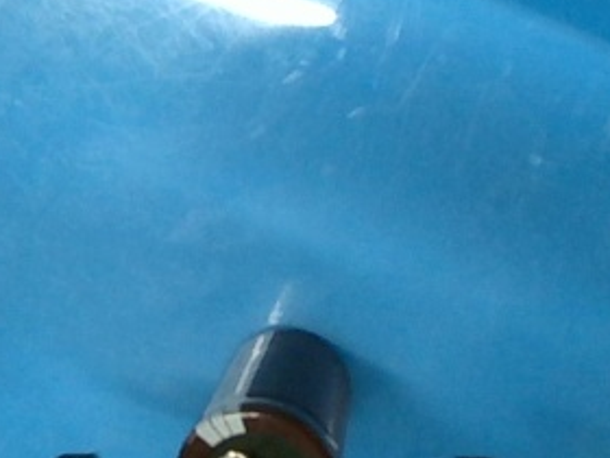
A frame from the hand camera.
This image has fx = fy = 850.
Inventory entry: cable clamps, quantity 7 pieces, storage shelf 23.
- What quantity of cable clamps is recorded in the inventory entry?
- 7 pieces
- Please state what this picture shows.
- The picture shows a dark, shiny cylindrical object with a reddish-brown near end, partly cut off by the bottom edge, against a smooth blue surface.
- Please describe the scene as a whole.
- A glossy blue surface with faint scratches and marks fills most of the view, and a bright white reflection appears near the top. At the bottom, a dark cylindrical object with a reddish-brown near end extends into view. Small dark shapes are also just visible along the bottom edge.
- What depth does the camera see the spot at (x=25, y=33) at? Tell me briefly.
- Somewhere near 19.0 cm.
